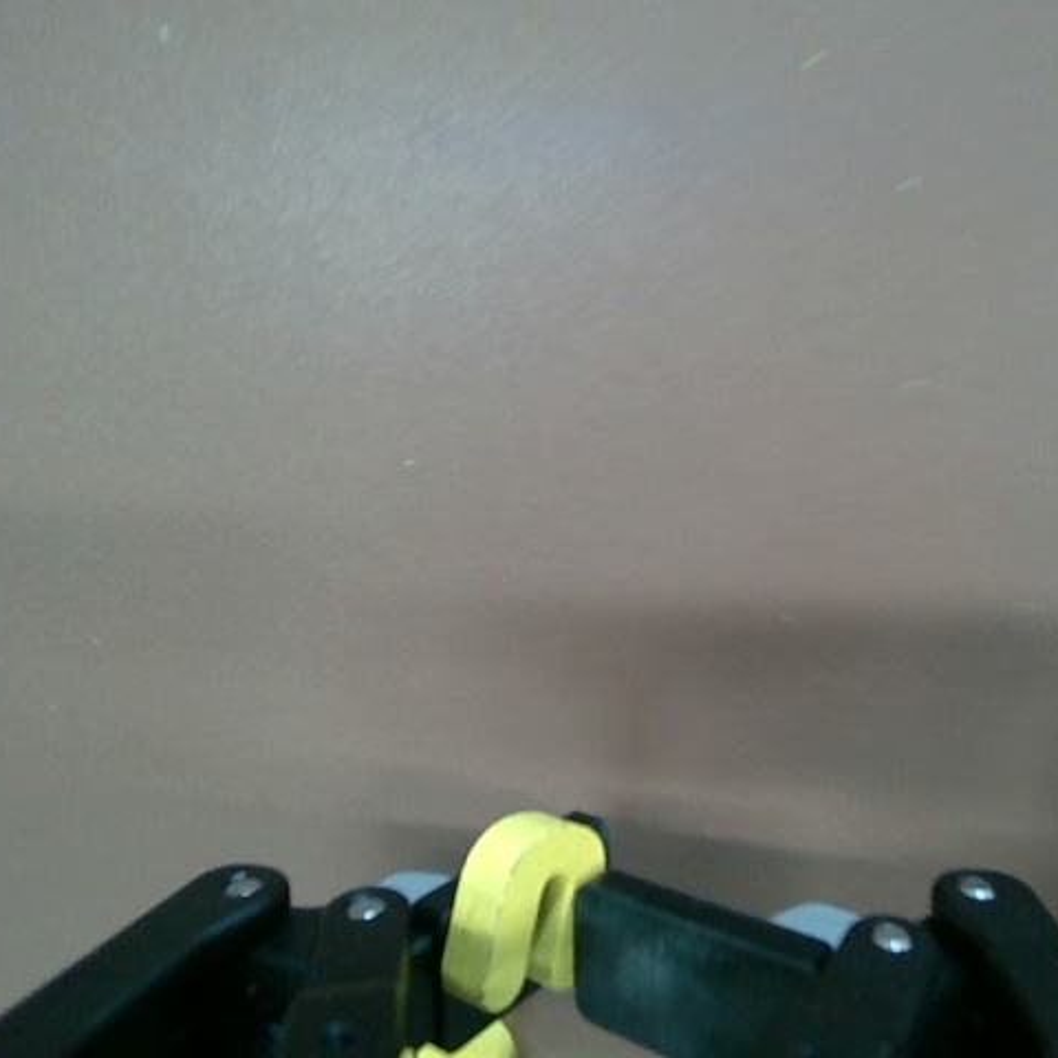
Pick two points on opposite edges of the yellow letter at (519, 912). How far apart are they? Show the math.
True size ~ 1.7 cm
Endpoints: (455, 893), (573, 928)
Size in pixels = sqrt((573 - 455)**2 + (928 - 893)**2) = 123 px
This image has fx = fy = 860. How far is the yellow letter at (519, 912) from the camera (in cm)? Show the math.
Depth = focal length * true size / size in pixels = 860 * 1.7 / 123 = 11.9 cm
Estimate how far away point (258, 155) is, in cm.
15.2
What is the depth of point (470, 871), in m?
0.116
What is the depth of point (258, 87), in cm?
15.0
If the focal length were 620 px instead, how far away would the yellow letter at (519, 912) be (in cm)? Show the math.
Depth = focal length * true size / size in pixels = 620 * 1.7 / 123 = 8.6 cm
